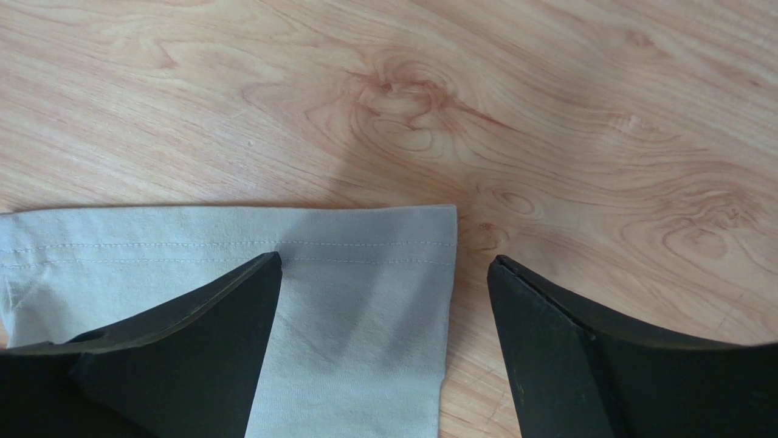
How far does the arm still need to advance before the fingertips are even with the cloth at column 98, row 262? 0.006 m.
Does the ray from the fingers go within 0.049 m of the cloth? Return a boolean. False
